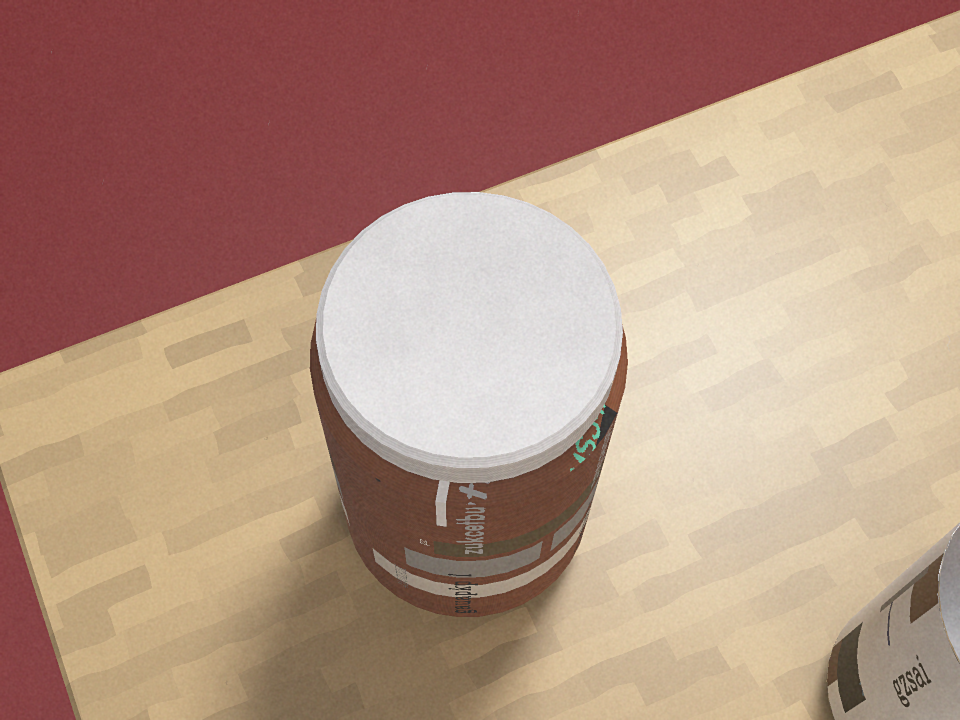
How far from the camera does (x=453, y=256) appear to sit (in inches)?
13.56

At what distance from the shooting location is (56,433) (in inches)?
18.83

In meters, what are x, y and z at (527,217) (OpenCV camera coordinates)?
(0.012, -0.037, 0.350)

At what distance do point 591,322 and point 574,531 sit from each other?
9.9 centimetres

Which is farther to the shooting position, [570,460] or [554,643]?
[554,643]

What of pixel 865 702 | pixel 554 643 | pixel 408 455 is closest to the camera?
pixel 408 455

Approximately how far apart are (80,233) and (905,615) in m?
1.249

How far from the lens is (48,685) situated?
126.0 centimetres

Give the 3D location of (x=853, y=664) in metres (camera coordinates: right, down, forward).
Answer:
(0.115, 0.094, 0.411)

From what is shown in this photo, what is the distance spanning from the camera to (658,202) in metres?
0.522

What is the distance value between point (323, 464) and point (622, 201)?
0.514 feet

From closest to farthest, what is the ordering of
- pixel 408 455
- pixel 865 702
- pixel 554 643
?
pixel 408 455
pixel 865 702
pixel 554 643

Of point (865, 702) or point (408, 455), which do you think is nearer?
point (408, 455)

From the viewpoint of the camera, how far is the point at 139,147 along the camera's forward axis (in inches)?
59.44

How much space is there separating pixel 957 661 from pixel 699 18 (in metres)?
1.362

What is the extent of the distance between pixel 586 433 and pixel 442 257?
59 mm

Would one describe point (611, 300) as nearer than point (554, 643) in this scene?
Yes

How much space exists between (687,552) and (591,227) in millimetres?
133

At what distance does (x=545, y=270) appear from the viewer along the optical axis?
0.343 m

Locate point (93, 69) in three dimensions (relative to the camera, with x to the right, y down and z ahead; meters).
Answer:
(-0.451, -0.339, 1.553)

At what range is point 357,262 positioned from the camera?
1.126 feet

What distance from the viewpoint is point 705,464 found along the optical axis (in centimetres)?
47.7

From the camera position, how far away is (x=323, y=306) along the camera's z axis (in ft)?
1.110
